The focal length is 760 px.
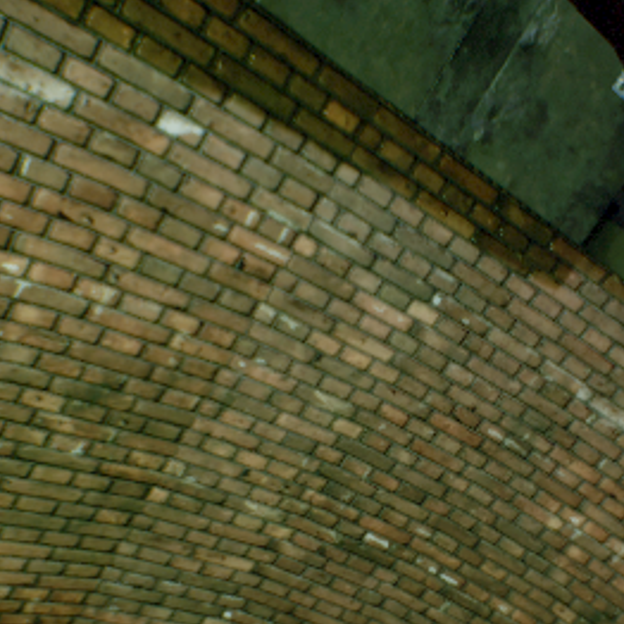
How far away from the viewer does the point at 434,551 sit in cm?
431

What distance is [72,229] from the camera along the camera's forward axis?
3.24m

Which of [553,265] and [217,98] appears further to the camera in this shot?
[553,265]

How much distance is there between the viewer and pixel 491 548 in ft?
13.9

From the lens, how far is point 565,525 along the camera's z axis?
416cm

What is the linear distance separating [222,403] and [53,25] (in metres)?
1.68

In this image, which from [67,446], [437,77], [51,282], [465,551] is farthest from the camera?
[465,551]

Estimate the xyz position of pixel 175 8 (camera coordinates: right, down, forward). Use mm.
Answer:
(-417, -985, 3018)

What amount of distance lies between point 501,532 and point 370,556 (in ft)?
2.58

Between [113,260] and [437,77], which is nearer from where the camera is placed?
[437,77]

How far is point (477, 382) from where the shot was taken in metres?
3.99

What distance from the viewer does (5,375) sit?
3409 mm

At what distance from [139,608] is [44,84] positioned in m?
2.67

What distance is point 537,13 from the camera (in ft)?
10.1

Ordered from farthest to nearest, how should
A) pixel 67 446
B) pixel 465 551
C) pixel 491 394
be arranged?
pixel 465 551 → pixel 491 394 → pixel 67 446

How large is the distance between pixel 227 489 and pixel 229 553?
0.44 m

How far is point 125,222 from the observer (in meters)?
3.30

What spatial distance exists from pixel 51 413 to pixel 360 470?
1.52m

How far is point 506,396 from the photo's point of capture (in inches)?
158

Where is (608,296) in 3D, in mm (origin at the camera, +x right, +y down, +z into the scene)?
(1552, -83, 3863)

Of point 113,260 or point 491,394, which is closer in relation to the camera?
point 113,260

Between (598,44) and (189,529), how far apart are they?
3.00 metres

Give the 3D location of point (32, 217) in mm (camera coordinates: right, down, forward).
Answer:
(-962, -290, 3140)
